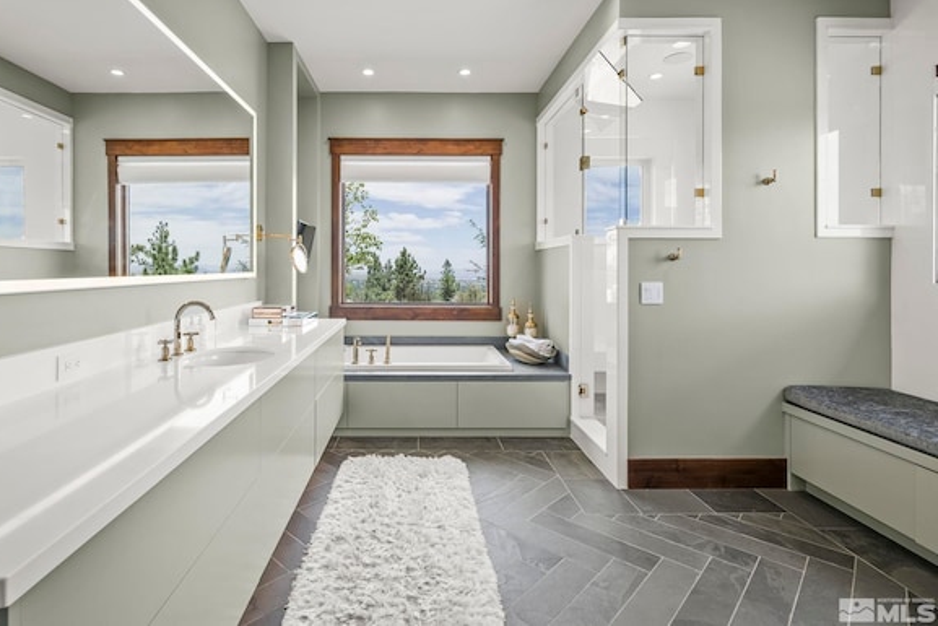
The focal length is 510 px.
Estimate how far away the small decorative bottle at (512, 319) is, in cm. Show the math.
Edges: (513, 300), (511, 338)
True span ≈ 32.2 cm
Span in pixels = √((513 − 511)² + (338 − 300)²) = 38 px
Distance = focal length × true span / span in pixels = 510 × 32.2 / 38 = 432.2 cm
